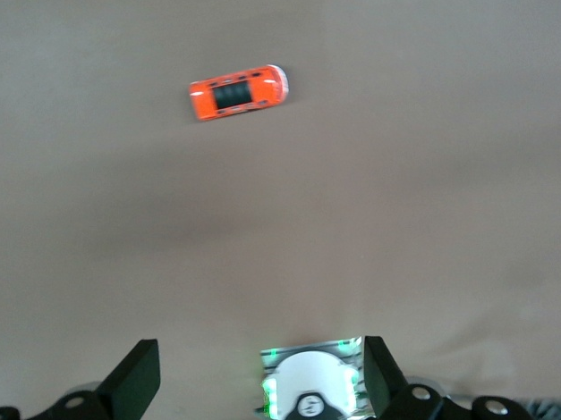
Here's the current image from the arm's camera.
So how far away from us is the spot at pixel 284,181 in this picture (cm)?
53.3 cm
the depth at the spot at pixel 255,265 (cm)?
59.4 cm
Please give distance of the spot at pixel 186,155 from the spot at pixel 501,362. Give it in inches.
29.2 in
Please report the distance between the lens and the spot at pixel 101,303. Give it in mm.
621 mm
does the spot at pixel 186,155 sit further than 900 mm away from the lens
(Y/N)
N
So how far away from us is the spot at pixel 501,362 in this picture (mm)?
704 mm
